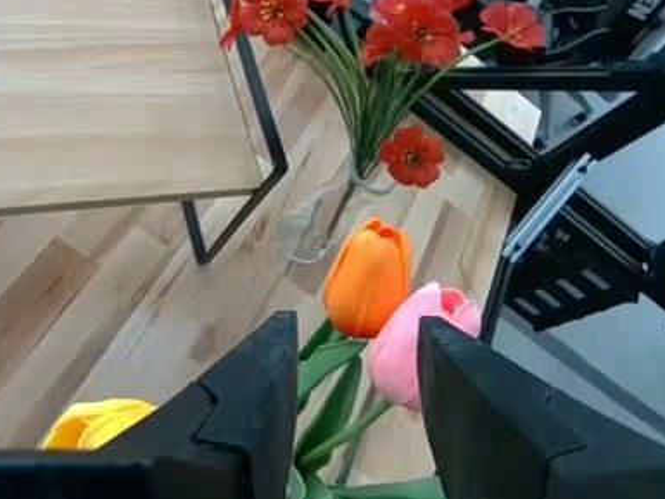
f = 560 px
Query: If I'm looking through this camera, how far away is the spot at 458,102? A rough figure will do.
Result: About 74 centimetres
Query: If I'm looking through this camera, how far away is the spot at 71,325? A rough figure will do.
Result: About 43 centimetres
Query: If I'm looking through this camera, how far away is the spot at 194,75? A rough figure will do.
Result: About 40 centimetres
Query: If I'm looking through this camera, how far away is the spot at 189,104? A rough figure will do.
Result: About 39 centimetres
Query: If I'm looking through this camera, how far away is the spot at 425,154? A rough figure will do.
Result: About 31 centimetres
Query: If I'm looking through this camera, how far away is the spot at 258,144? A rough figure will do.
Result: About 39 centimetres
